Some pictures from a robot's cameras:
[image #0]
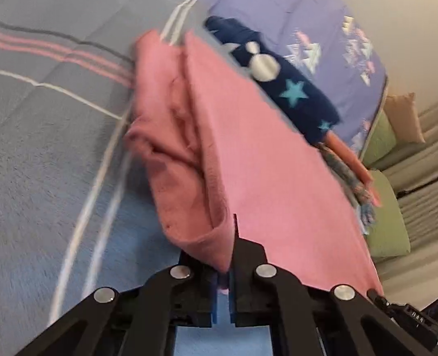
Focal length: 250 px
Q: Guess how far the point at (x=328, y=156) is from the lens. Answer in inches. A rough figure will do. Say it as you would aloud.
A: Twenty-two inches
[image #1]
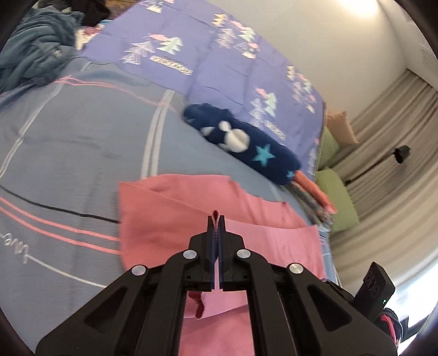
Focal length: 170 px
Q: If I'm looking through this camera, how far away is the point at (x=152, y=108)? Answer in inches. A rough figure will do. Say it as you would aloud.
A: Thirteen inches
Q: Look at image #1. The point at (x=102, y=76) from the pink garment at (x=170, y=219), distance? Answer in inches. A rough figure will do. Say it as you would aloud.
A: Sixteen inches
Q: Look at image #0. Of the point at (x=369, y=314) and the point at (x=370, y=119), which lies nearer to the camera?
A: The point at (x=369, y=314)
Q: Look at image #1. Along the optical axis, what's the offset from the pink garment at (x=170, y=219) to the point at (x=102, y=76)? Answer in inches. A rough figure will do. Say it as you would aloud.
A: Five inches
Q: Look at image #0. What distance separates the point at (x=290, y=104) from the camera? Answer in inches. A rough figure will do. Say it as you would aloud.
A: Nineteen inches
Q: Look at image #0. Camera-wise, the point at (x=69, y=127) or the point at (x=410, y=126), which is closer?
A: The point at (x=69, y=127)
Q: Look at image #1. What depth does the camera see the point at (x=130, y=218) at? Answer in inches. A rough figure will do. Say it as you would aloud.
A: Six inches
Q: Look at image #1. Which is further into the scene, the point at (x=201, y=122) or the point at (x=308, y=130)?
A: The point at (x=308, y=130)
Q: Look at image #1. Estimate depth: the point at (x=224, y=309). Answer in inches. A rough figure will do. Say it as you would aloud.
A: Six inches
